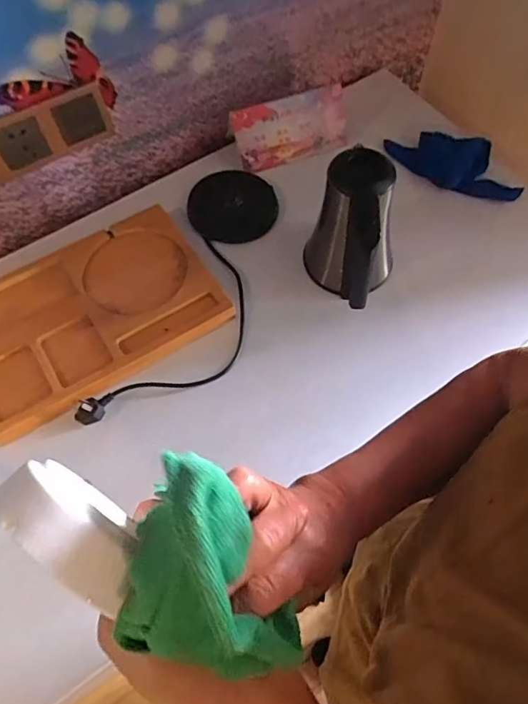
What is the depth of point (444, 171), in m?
0.70
